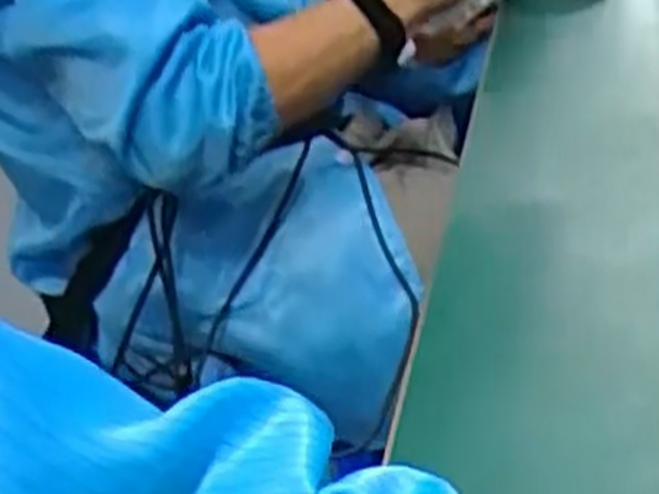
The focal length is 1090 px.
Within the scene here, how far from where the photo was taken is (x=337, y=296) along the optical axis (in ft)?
3.065

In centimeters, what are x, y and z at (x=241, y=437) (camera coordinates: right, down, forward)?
(-2.2, 4.9, 28.9)

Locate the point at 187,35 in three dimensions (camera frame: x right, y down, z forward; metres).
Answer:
(-0.091, -0.141, 0.782)

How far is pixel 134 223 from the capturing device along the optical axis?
93.6 centimetres

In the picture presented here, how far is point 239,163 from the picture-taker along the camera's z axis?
34.18 inches

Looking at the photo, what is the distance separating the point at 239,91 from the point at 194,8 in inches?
2.41

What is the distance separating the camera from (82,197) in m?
0.947

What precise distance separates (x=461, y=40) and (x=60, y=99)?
1.087 ft

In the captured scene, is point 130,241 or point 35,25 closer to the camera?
point 35,25

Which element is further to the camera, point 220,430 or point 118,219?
point 118,219

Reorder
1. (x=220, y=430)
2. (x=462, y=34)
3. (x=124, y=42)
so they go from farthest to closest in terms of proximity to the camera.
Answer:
(x=462, y=34), (x=124, y=42), (x=220, y=430)

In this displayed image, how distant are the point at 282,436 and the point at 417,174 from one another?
2.323ft

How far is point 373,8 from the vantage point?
0.904 meters

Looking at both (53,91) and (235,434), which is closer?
(235,434)

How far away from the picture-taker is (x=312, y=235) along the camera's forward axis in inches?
37.44

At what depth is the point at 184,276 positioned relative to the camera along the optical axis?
0.945 meters

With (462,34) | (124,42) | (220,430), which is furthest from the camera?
(462,34)

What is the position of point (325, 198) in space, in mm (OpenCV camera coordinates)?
(-1, -41, 961)

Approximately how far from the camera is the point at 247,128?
2.698 ft

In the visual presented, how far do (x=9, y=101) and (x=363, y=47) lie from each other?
27.6 cm

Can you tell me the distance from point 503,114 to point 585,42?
115mm

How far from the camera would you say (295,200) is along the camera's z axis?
38.01 inches

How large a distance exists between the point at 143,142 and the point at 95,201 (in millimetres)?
136
